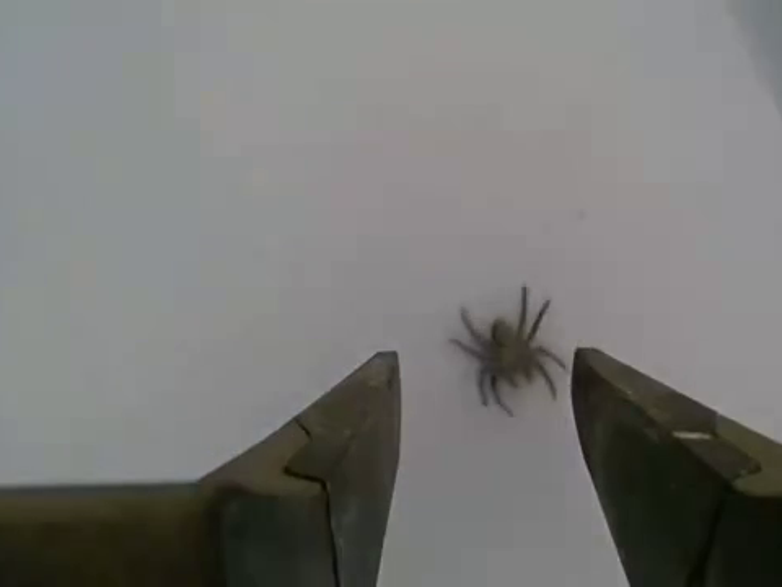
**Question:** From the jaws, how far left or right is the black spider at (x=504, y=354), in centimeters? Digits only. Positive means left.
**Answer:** -1.0

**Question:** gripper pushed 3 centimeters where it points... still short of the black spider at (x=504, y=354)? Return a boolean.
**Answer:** True

